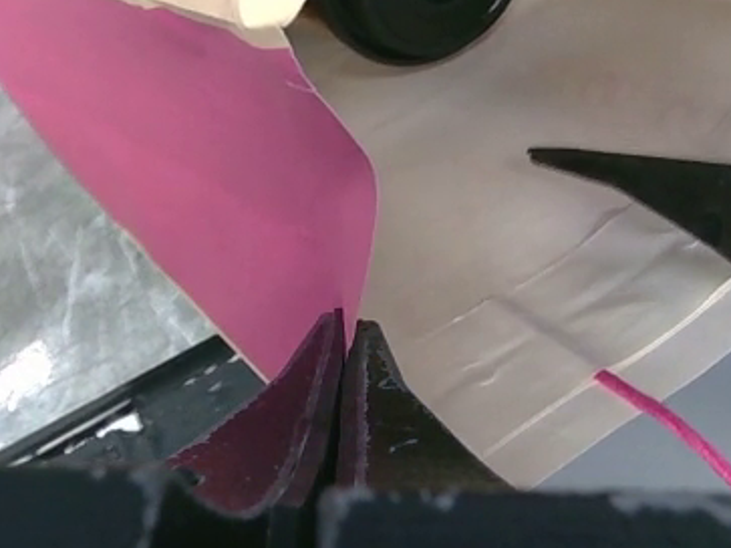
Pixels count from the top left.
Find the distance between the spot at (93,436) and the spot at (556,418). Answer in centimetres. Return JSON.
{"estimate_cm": 24.4}

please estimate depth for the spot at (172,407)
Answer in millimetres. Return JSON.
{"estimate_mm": 383}

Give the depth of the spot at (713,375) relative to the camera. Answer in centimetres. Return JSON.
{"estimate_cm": 52.6}

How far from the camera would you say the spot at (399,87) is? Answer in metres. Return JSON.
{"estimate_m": 0.314}

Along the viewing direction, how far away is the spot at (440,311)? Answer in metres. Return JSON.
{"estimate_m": 0.232}

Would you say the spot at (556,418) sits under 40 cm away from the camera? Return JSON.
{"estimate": true}

